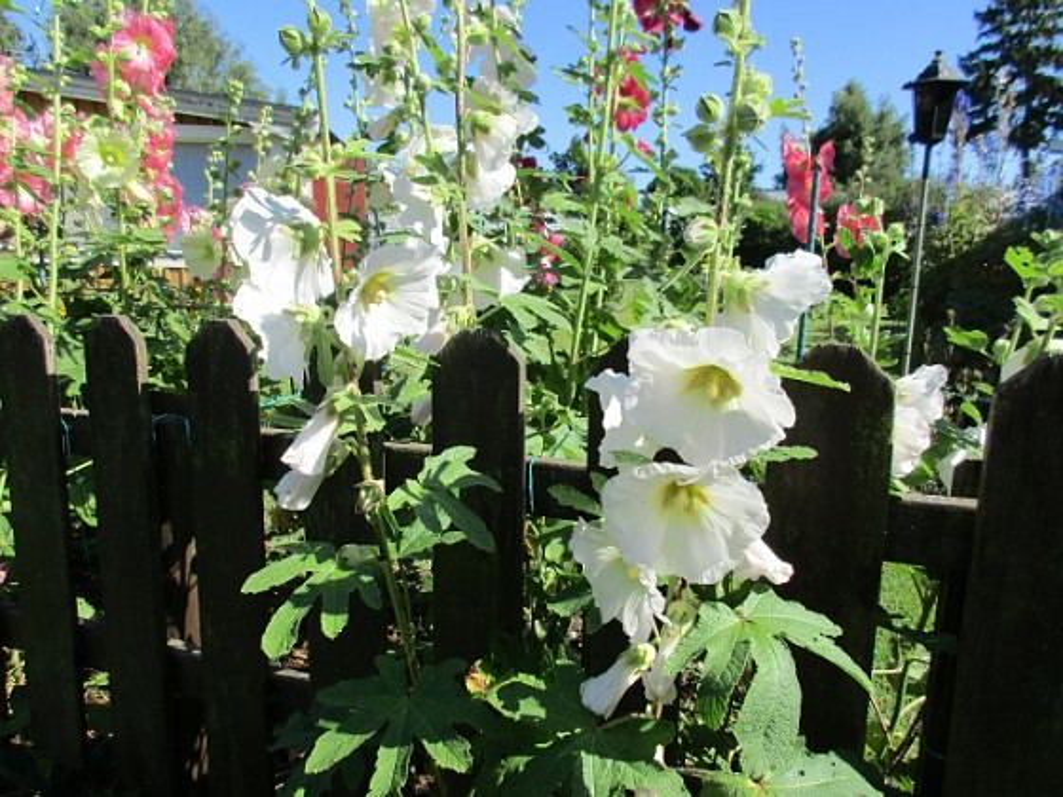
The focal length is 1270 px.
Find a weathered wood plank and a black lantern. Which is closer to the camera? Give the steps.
Weathered wood plank: at (131, 553), depth ≈ 191.2 cm
Black lantern: at (934, 101), depth ≈ 392.2 cm
Compare the depths: 191.2 < 392.2
Answer: weathered wood plank
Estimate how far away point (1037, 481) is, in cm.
145.9
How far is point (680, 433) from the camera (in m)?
1.31
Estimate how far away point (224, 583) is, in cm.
183.3
